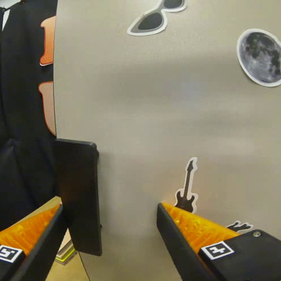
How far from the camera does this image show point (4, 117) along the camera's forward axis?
2.547 feet

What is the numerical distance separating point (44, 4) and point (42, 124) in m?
0.741

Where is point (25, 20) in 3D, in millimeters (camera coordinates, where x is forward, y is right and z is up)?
(646, -586, 736)

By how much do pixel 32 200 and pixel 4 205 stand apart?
185 mm

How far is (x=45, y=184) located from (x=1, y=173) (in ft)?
0.820

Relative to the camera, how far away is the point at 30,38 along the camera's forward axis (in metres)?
0.671

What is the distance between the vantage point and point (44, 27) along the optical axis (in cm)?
64.1

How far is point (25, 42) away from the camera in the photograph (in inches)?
26.69

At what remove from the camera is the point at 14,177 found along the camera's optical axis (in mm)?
827

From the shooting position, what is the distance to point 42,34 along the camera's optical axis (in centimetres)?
65.8

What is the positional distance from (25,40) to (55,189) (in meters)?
0.917

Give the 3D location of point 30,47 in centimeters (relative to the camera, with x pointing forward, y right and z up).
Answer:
(68.2, -51.6, 51.7)

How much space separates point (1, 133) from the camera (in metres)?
0.768

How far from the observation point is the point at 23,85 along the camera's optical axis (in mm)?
736

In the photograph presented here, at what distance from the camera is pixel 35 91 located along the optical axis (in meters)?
0.738

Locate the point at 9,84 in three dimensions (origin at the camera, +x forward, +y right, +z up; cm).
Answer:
(74.4, -66.1, 32.5)
